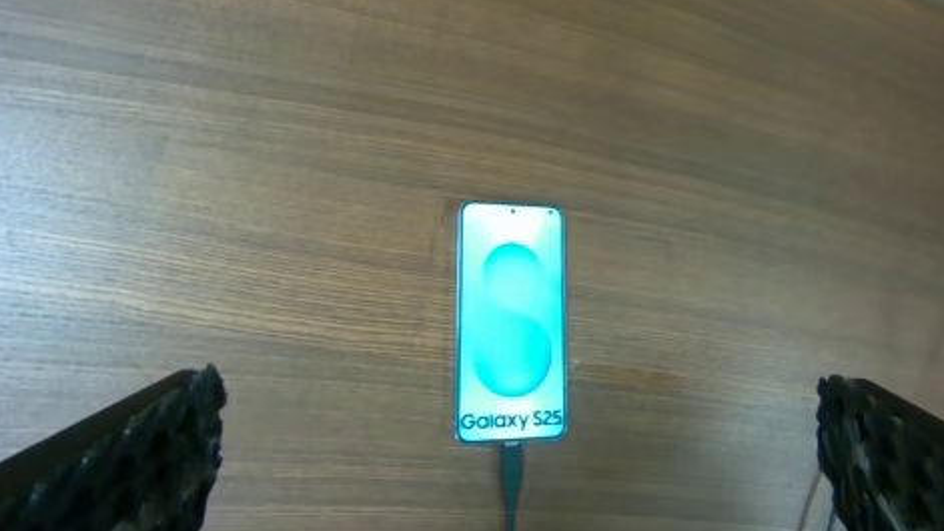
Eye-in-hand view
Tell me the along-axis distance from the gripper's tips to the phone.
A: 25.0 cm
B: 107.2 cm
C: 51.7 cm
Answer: A
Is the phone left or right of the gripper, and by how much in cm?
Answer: Left by 1.0 cm
